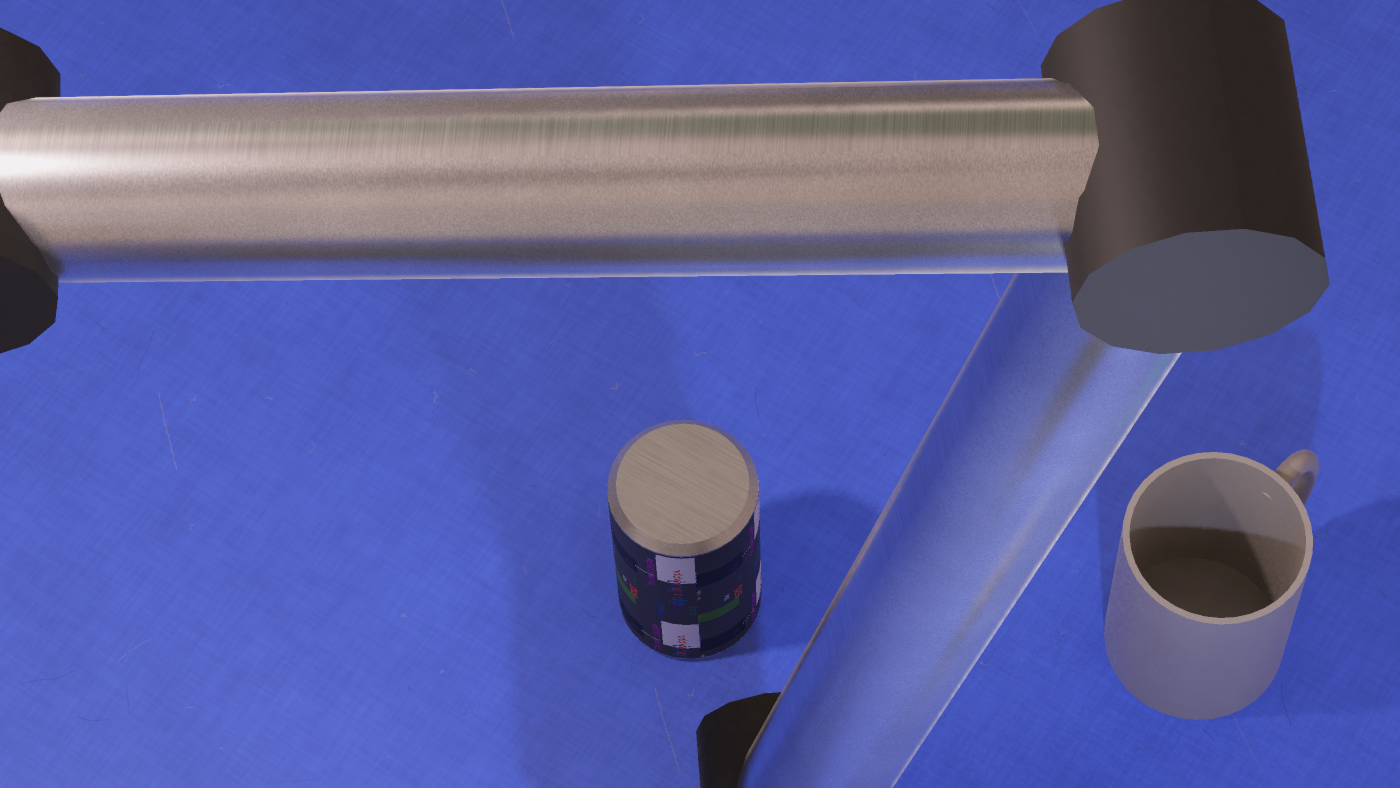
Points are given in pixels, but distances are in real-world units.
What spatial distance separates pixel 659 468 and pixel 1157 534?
23.8 centimetres

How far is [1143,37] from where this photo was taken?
1.027 metres

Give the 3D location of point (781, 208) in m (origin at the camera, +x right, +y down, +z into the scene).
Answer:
(0.023, -0.053, 1.040)

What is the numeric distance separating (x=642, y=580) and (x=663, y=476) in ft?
0.175

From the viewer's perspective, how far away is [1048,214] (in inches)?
40.49

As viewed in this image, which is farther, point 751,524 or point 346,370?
point 346,370

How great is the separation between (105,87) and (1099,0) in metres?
0.501

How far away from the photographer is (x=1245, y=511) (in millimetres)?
1634

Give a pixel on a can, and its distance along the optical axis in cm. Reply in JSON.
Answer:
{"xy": [686, 538], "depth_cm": 157.2}

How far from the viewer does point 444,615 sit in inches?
66.59

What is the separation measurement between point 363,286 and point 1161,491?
412mm

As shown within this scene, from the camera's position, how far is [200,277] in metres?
1.092

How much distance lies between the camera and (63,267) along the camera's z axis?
1.089m

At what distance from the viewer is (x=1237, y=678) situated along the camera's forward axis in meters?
1.620

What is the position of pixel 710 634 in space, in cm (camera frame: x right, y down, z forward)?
(0.5, 10.9, 165.2)

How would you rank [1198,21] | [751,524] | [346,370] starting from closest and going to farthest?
[1198,21] → [751,524] → [346,370]

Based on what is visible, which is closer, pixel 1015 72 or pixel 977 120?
pixel 977 120

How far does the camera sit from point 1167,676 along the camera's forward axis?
162.4 centimetres
